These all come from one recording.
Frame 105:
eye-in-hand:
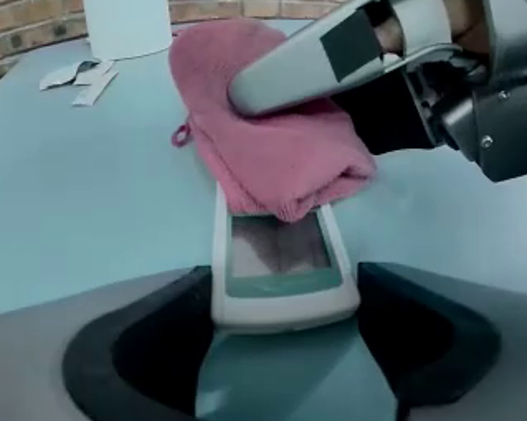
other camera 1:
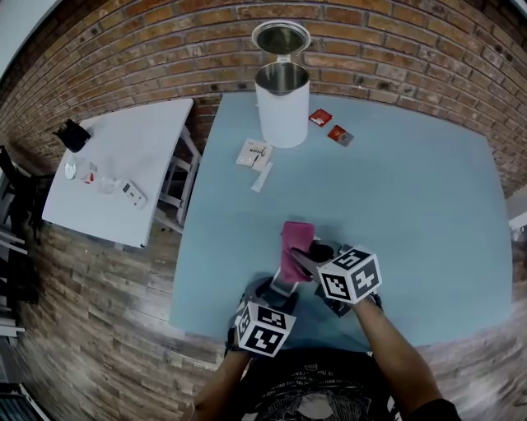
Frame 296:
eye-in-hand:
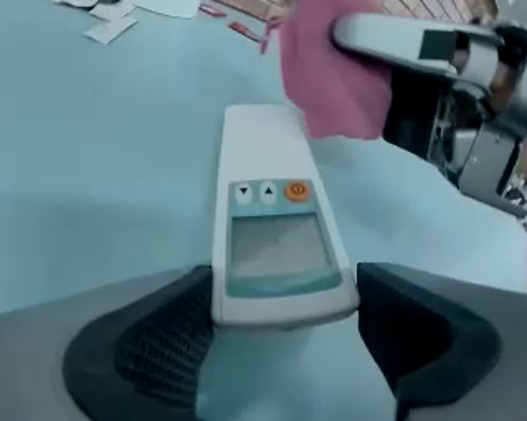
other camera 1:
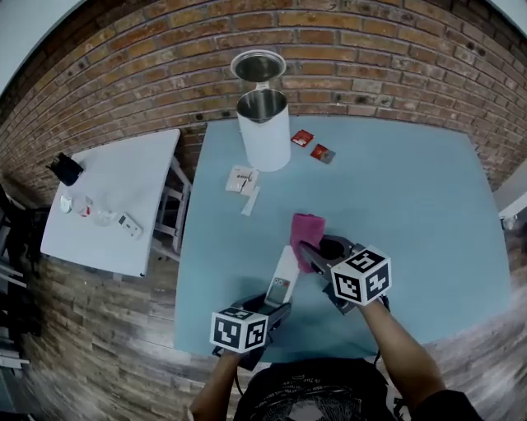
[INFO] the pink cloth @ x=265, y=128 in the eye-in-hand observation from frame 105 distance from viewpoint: 12.0 cm.
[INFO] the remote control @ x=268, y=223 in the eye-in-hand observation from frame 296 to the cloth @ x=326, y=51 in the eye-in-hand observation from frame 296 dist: 11.9 cm.
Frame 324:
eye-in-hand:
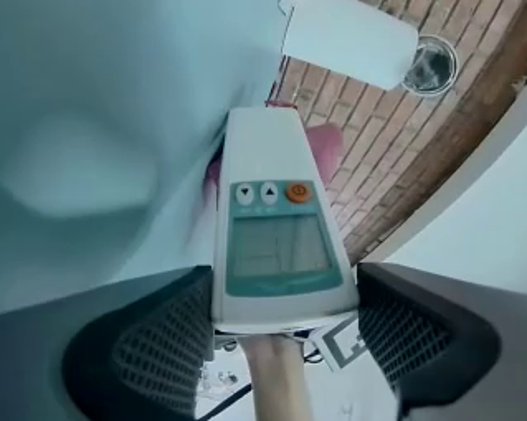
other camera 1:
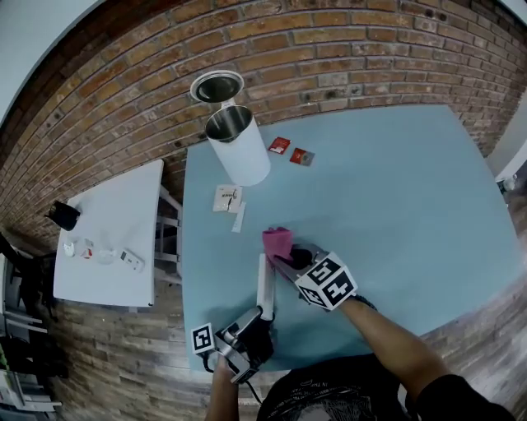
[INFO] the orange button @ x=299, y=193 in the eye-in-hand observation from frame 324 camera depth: 11.1 cm.
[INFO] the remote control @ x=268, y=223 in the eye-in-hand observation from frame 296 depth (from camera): 10.7 cm.
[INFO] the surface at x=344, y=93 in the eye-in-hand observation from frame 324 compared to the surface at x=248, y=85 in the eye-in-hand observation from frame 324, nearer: The surface at x=248, y=85 in the eye-in-hand observation from frame 324.
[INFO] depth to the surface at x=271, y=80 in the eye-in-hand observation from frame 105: 9.9 cm.
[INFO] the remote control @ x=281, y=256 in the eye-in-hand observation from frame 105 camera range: 10.3 cm.
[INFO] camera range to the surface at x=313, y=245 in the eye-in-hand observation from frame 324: 10.3 cm.
